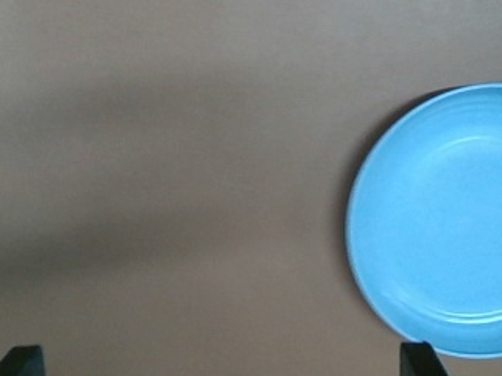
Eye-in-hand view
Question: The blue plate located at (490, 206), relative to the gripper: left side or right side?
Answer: right

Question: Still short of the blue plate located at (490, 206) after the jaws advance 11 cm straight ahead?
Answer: Yep

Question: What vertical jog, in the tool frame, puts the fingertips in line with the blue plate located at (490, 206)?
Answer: Down: 2.6 cm

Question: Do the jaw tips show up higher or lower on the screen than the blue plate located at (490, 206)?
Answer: Lower

